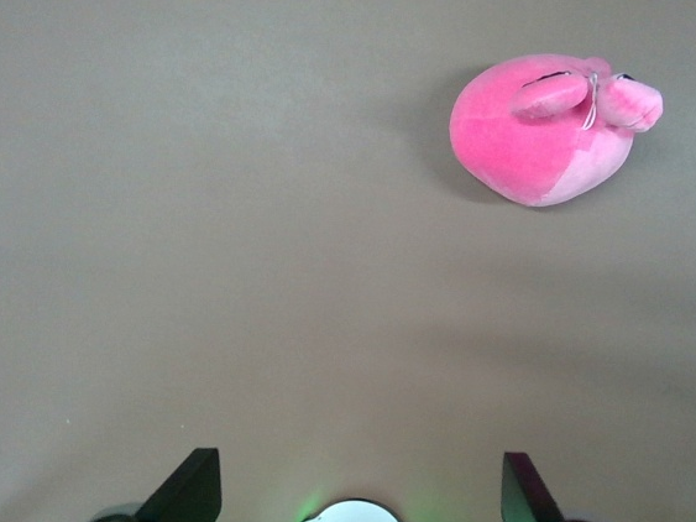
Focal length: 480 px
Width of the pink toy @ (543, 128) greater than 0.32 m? No.
